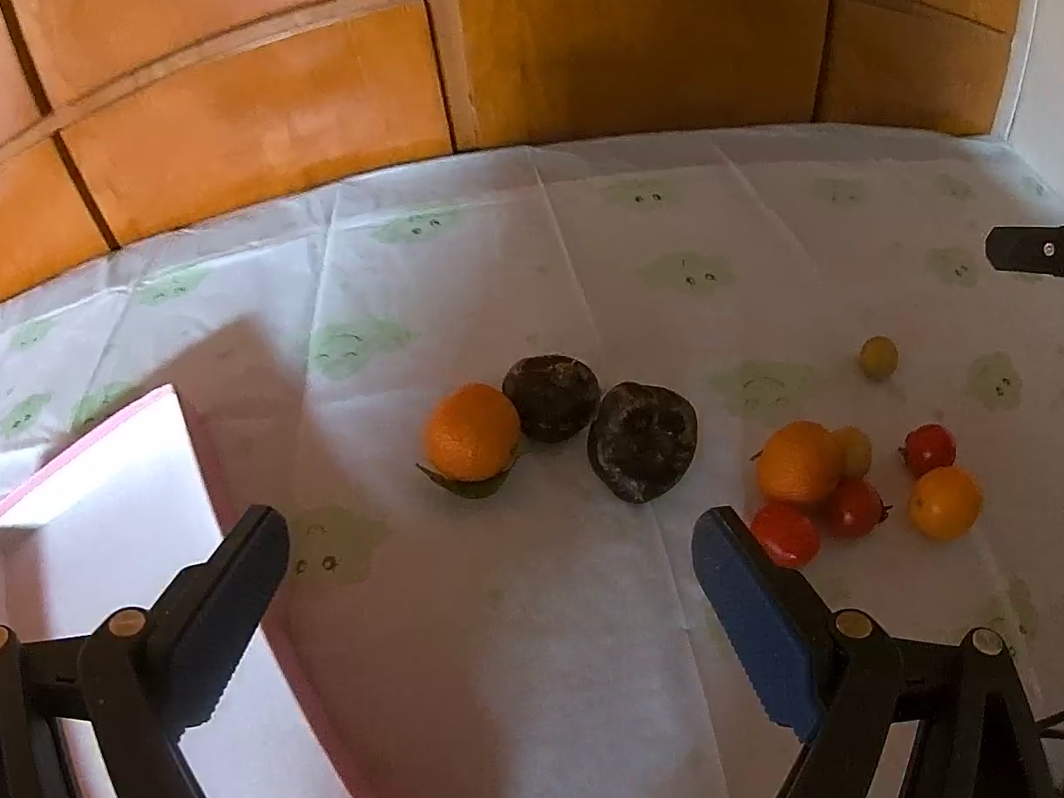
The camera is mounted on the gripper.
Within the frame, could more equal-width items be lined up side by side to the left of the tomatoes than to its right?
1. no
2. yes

2. yes

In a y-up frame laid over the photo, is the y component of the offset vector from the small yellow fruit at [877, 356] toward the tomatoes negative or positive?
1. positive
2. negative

2. negative

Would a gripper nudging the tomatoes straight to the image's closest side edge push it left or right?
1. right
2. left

1. right

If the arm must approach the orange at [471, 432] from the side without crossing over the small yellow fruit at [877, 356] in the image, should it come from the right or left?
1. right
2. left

2. left

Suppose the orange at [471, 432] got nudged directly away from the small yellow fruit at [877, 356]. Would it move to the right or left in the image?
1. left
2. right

1. left

